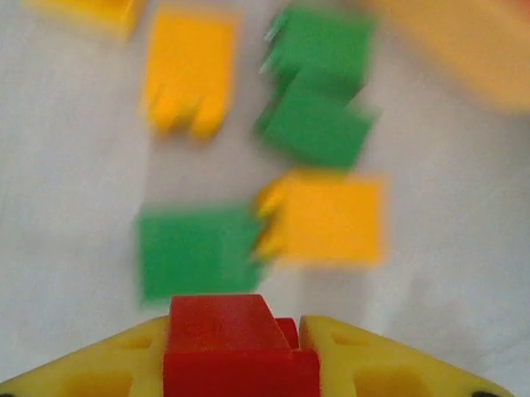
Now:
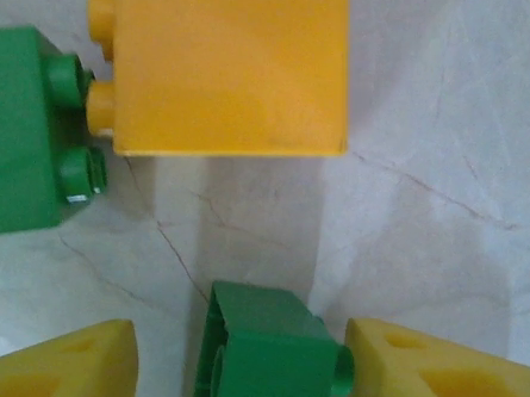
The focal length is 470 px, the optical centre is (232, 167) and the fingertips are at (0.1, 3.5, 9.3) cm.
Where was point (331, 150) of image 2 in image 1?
[373, 263]
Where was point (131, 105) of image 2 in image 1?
[294, 239]
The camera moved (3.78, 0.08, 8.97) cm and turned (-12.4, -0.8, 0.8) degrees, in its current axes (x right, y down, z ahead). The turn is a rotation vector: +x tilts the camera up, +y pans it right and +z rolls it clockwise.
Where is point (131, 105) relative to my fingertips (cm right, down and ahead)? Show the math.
Same point in image 1: (294, 239)
Lens distortion: small
With the camera's turn undone = (294, 239) rotated by (12.4, 0.8, -0.8) degrees = (300, 136)
Shift in x = 300 - 131 = 169 px
Pixels from centre = 300 - 232 = 68 px
Depth = (focal length · move right - pixels from centre · move ahead) / shift = (470 · 3.78 - 68 · 8.97) / 169 = (1776.6 - 609.96) / 169 = 1166.64 / 169 = 6.9 cm
Right of the camera = (x - centre x) · depth / focal length = (131 - 232) · 6.9 / 470 = -1.5 cm
Down from the camera = (y - centre y) · depth / focal length = (105 - 167) · 6.9 / 470 = -0.9 cm
From the fingertips = (right, down, depth) - fingertips = (-1.5, -0.9, 6.9) - (0.1, 3.5, 9.3) = (-1.6, -4.4, -2.4) cm
Between the fingers? no
